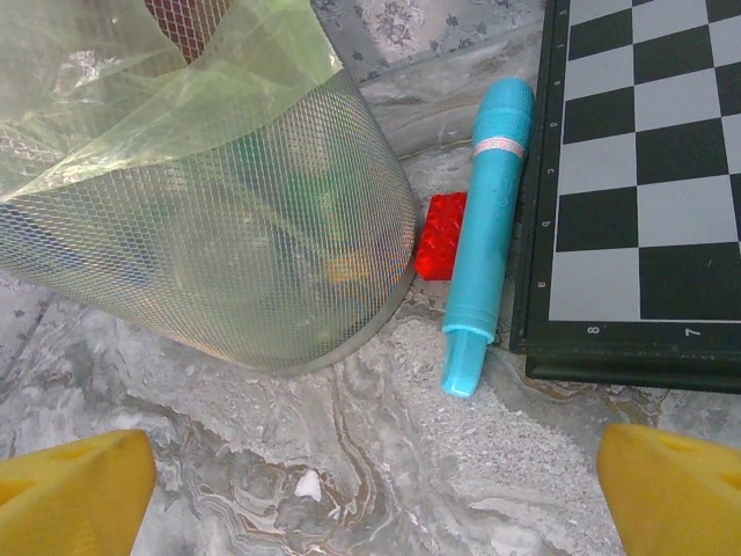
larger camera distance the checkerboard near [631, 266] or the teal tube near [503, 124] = the teal tube
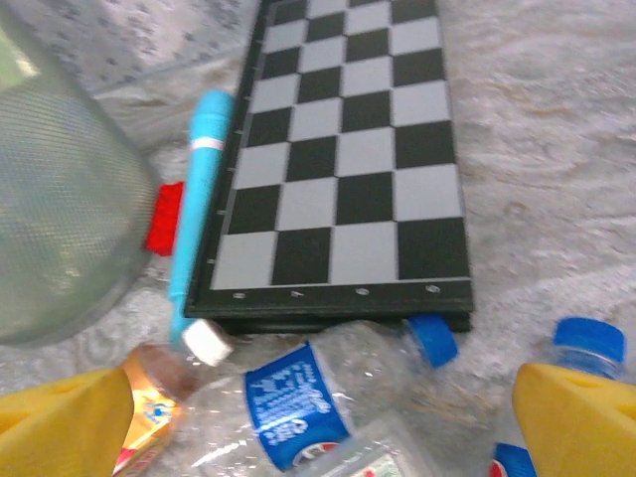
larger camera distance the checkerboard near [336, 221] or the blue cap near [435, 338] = the checkerboard
